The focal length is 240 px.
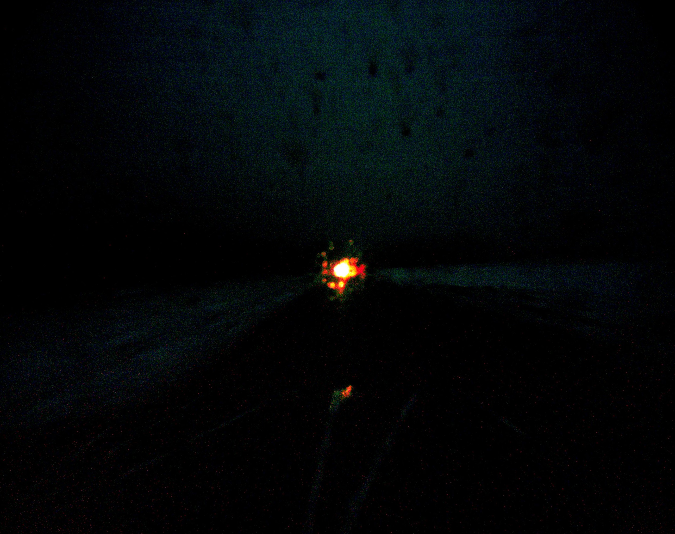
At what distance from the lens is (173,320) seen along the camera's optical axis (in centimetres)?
1228

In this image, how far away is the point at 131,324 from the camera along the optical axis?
1173cm

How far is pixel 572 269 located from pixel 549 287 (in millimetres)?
18826

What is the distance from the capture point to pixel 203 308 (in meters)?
16.2

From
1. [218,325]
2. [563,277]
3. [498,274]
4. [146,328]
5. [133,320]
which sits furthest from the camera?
[498,274]

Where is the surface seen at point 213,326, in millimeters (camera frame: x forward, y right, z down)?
(8953, -4744, 2122)

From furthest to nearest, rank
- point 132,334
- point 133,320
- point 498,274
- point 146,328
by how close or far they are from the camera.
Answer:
point 498,274 > point 133,320 > point 146,328 > point 132,334

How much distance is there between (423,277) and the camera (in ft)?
99.1

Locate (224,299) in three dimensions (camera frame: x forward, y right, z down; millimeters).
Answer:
(21778, -10515, 2756)

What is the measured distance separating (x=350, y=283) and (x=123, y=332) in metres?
18.2

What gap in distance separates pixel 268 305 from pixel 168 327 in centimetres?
447

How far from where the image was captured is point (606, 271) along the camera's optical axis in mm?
20987

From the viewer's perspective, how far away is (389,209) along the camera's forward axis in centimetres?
101

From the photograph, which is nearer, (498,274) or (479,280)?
(479,280)

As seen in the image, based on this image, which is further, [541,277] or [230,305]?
[541,277]

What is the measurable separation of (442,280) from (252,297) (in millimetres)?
17512

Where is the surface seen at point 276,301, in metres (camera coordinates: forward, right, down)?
(14.51, -3.84, 1.91)

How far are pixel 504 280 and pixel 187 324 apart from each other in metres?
21.1

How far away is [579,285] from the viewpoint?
1254cm

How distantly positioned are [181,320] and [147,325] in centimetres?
137

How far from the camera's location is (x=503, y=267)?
40.2 meters

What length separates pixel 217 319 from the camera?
10.7 m

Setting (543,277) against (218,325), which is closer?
(218,325)
